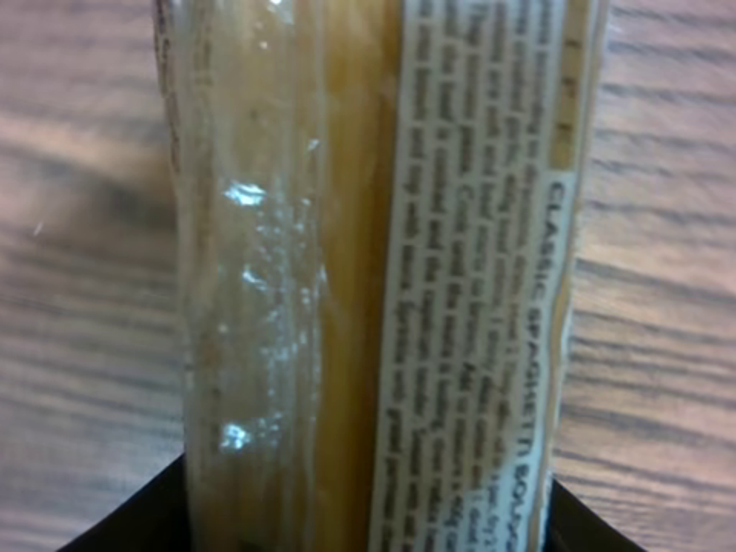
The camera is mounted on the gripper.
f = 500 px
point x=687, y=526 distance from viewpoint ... 112 millimetres
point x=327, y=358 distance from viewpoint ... 66 millimetres
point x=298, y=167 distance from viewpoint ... 63 millimetres
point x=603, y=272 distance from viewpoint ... 102 millimetres
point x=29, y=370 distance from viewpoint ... 99 millimetres
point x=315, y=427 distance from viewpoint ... 68 millimetres
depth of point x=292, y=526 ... 69 millimetres
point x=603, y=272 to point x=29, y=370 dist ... 118 millimetres
